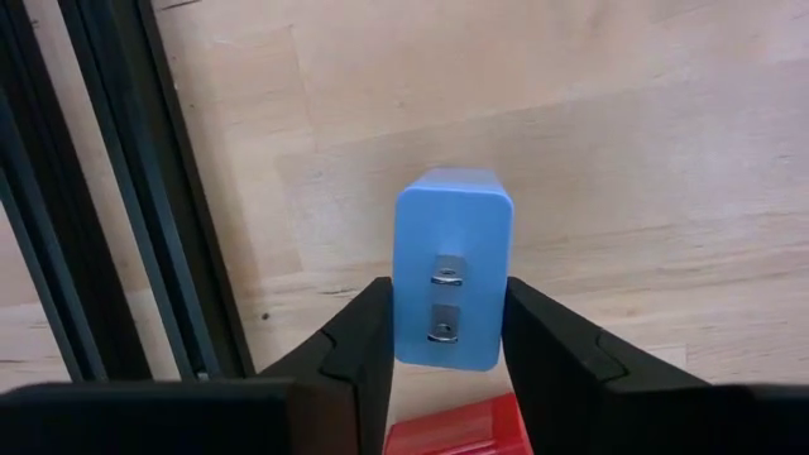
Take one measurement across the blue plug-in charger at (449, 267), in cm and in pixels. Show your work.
Real size ≈ 2.9 cm
Endpoints: (393, 265), (507, 271)
Size in pixels = √((507 - 393)² + (271 - 265)²) = 114 px
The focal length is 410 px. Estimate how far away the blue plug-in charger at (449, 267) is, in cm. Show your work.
Distance from the camera = focal length × real size / size in pixels = 410 × 2.9 / 114 = 10.4 cm
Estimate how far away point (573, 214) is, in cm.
14.8
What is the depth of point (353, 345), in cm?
6.9
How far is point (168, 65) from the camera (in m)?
0.159
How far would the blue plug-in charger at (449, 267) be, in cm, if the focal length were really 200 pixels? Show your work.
Distance from the camera = focal length × real size / size in pixels = 200 × 2.9 / 114 = 5.1 cm
